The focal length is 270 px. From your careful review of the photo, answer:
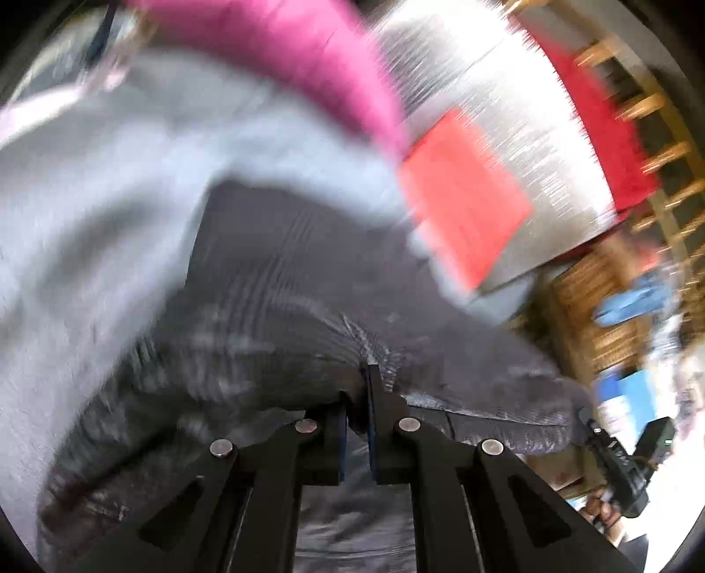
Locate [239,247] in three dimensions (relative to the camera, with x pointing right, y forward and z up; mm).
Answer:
(-74, 166, 36)

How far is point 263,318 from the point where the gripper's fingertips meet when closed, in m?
0.055

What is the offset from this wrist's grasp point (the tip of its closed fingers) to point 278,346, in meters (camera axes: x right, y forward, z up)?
(-0.037, 0.004, 0.013)

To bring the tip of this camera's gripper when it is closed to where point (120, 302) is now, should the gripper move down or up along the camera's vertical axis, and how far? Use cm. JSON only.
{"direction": "up", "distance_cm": 3.5}

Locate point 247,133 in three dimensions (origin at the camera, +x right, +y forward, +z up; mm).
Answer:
(-113, 235, 184)

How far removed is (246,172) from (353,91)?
0.463ft

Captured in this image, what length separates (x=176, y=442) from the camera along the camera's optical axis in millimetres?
94

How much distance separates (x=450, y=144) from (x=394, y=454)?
0.732 m

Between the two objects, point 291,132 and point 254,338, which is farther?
point 291,132

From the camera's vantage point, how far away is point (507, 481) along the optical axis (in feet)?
0.167

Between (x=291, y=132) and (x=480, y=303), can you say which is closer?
(x=291, y=132)

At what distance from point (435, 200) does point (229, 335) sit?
584 millimetres

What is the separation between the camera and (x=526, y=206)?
27.46 inches

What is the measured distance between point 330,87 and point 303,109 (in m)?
0.057

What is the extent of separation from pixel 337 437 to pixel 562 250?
101.9cm

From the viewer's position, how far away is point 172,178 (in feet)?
0.537

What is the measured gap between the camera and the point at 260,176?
0.775 feet

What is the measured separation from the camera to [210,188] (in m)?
0.189

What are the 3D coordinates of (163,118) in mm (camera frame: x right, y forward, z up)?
(-190, 175, 187)

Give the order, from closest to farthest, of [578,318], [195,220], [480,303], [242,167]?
[195,220]
[242,167]
[578,318]
[480,303]

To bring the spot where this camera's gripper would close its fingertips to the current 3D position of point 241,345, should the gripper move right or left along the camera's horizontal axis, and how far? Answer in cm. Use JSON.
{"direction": "left", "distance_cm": 5.4}

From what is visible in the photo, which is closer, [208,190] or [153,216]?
[153,216]

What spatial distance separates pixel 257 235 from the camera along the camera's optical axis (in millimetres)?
184

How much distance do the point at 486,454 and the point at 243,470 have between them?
6.8 centimetres

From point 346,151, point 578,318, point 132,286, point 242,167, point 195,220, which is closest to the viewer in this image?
point 132,286

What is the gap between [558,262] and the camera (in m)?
0.760

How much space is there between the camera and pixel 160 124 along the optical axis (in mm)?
170
